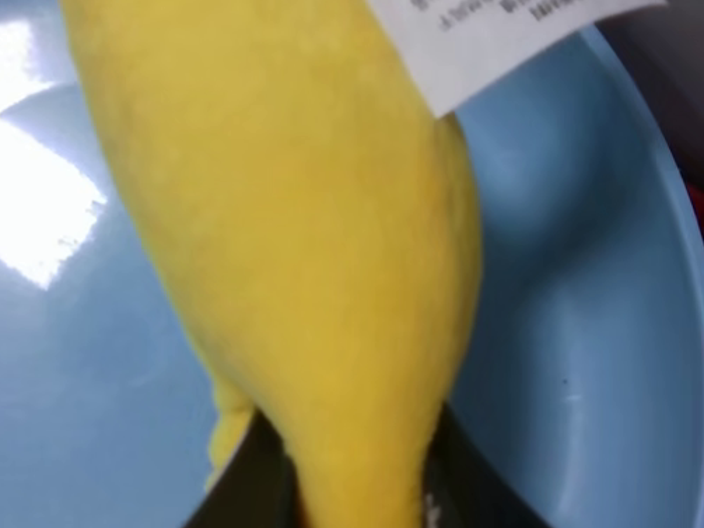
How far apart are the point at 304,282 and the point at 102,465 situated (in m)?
0.10

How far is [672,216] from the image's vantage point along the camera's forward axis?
15.7 centimetres

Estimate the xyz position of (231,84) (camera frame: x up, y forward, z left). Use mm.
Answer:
(19, 90, 13)

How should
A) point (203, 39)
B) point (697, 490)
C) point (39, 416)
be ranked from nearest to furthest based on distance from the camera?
1. point (203, 39)
2. point (697, 490)
3. point (39, 416)

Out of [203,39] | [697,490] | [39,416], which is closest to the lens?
[203,39]

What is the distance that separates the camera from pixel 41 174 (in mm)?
181

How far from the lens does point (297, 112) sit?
9.1cm

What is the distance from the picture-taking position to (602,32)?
17.5cm

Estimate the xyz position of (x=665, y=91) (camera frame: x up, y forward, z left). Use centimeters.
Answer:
(3.7, 18.4, -6.7)

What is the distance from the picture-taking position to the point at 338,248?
0.297 ft

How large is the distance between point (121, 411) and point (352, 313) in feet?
0.32

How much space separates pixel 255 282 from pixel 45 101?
0.12 m

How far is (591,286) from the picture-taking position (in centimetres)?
17.2

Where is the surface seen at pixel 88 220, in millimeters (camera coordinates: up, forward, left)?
(9, 180, 57)

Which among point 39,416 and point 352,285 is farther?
point 39,416

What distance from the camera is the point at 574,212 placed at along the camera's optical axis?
172 millimetres

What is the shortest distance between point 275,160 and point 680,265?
96 mm

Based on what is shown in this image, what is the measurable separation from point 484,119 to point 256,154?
10.0 cm

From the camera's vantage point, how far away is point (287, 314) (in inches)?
3.57

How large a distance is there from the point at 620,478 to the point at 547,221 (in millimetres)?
51

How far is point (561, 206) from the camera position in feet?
0.57

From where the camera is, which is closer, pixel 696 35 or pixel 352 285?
pixel 352 285

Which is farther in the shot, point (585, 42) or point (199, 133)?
point (585, 42)
